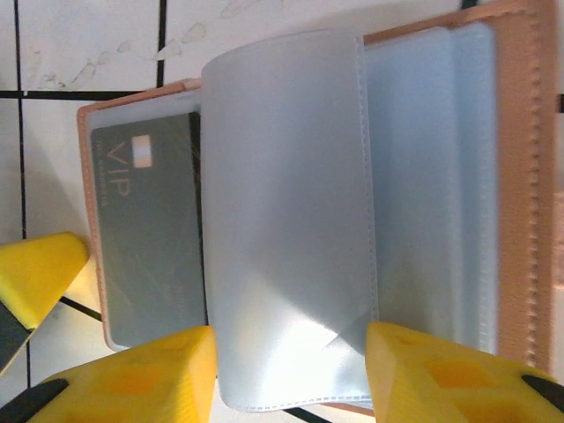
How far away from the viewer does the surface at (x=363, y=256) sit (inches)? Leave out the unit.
3.4

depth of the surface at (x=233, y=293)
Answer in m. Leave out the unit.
0.096

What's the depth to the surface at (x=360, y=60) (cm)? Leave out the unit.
8.1

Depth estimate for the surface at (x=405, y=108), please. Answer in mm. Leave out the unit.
81

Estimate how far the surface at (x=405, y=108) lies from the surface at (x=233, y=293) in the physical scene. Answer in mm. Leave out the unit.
65

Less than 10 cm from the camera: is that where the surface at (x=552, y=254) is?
yes

